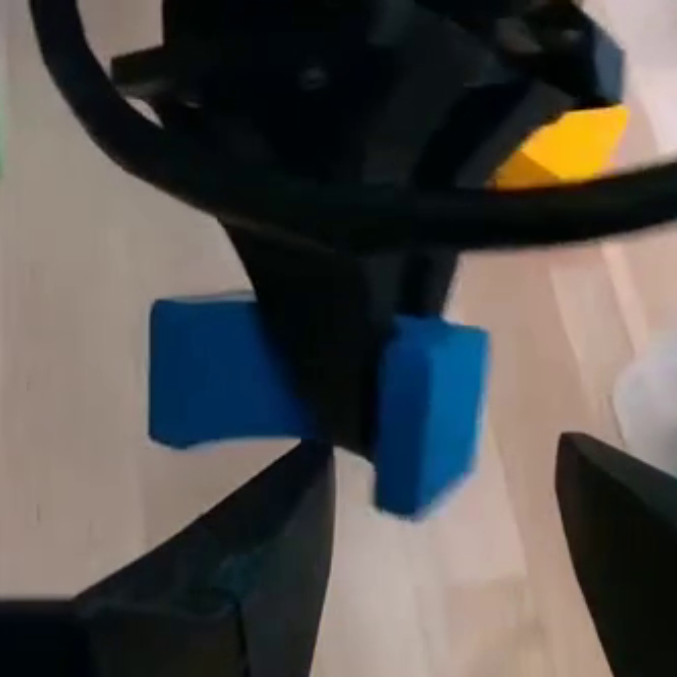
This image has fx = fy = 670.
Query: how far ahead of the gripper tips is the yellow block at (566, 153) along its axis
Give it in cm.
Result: about 22.7 centimeters
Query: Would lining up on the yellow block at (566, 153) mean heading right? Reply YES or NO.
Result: YES
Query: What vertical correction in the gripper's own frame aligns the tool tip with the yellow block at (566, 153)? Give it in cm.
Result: up by 4.0 centimeters
